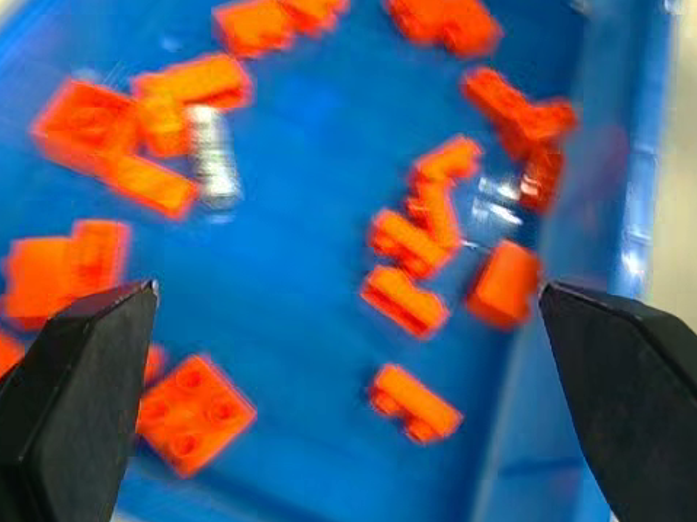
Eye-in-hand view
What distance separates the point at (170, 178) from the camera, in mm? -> Its depth is about 224 millimeters.
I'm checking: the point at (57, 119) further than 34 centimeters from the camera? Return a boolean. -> False
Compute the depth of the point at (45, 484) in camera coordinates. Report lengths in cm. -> Looks like 6 centimeters.
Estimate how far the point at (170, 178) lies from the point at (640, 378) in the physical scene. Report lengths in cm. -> roughly 19 centimeters
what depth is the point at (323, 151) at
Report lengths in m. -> About 0.25 meters from the camera.
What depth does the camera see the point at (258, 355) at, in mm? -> Looks like 207 millimeters.
